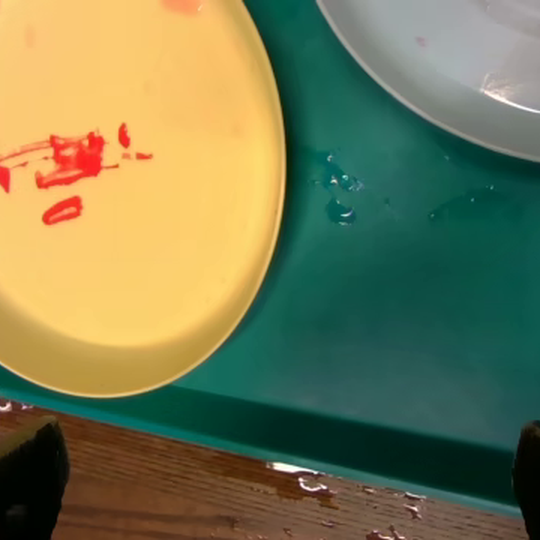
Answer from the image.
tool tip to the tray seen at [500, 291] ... 104 millimetres
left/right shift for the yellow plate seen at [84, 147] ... 85 millimetres to the left
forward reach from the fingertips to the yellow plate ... 131 millimetres
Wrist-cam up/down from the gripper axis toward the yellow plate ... up
